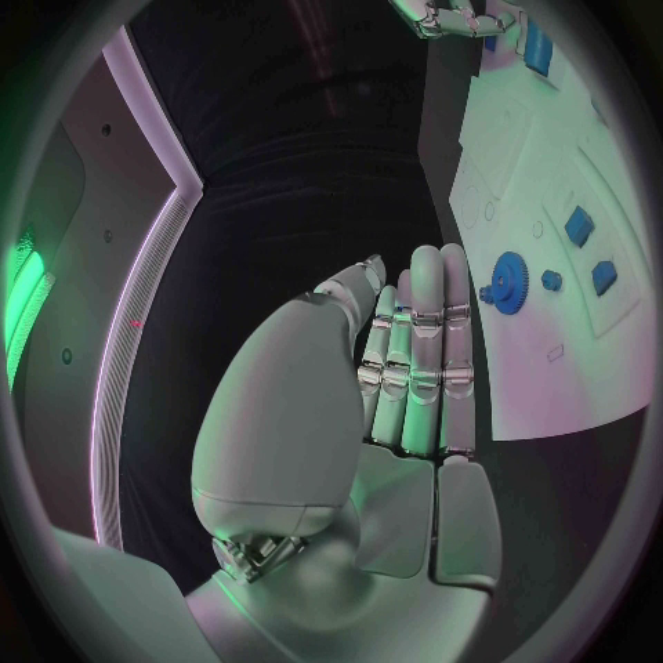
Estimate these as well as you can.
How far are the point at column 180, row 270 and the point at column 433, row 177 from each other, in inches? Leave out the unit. 59.7
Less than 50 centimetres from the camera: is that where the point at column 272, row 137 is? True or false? false
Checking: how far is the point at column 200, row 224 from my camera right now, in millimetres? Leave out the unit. 1134
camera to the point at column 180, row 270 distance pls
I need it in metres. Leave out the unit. 1.045
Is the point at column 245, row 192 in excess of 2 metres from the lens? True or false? false
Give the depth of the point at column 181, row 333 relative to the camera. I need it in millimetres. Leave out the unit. 896
